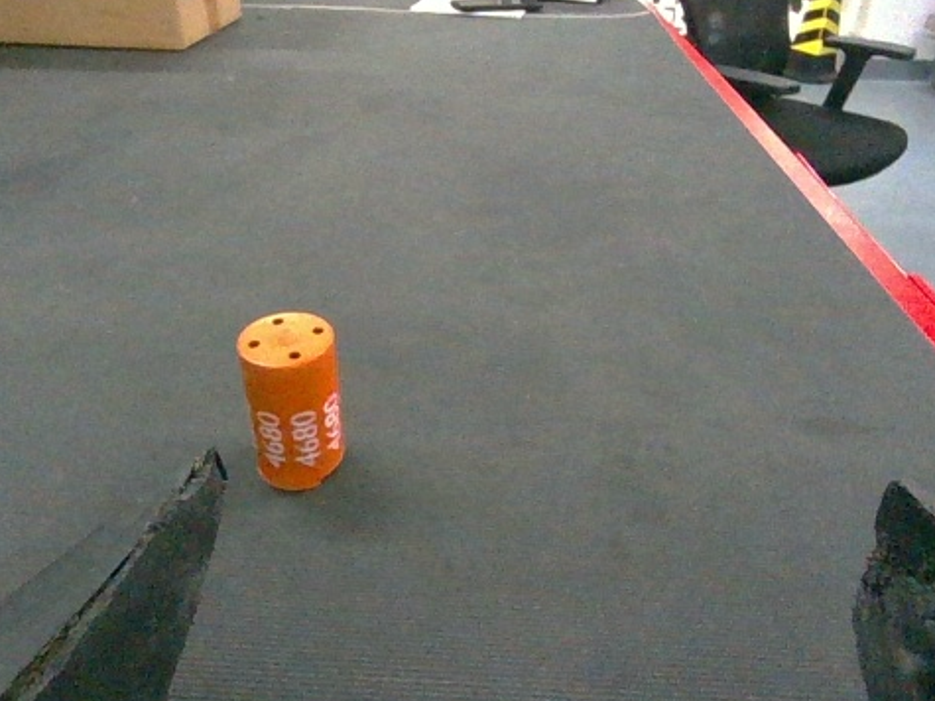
Looking at the orange cap, how wide is it?
Answer: 4.1 centimeters
What's the physical length of the orange cap?
Answer: 8.8 centimeters
In this picture, how far from the camera is the orange cap?
Answer: 35.9 centimeters
